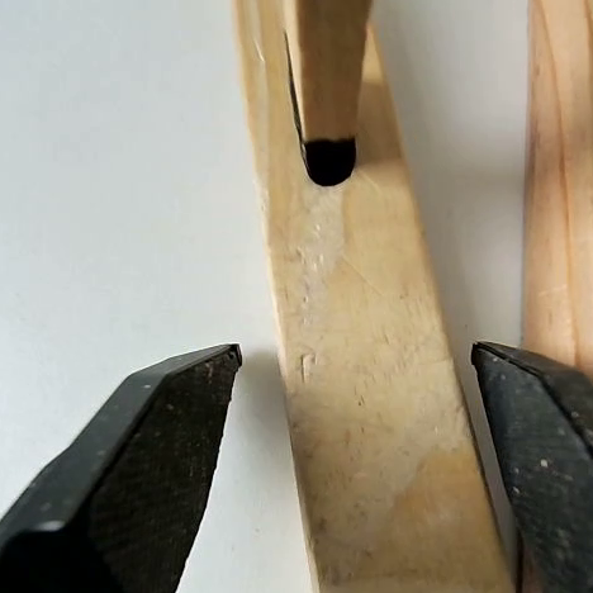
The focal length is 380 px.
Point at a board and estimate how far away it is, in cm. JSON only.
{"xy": [399, 520], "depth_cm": 8.1}
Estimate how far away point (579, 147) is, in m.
0.11
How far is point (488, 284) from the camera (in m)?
0.12
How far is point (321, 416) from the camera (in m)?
0.08
